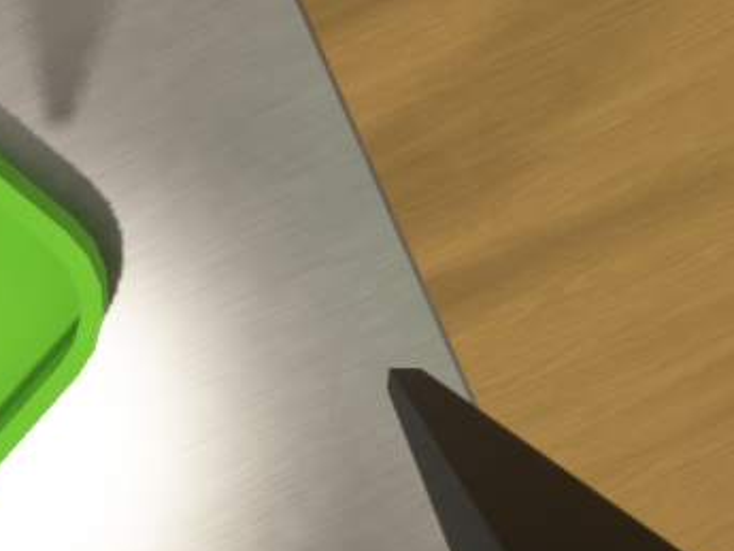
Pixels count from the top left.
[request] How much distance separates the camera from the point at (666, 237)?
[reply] Somewhere near 1.231 m.
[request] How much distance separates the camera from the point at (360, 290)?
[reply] Somewhere near 0.247 m.
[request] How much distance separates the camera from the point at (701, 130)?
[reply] Somewhere near 1.206 m.
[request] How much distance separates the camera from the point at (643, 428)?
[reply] Somewhere near 1.289 m.
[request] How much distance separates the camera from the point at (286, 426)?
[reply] Somewhere near 0.251 m.
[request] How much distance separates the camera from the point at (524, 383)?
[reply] Somewhere near 1.236 m.
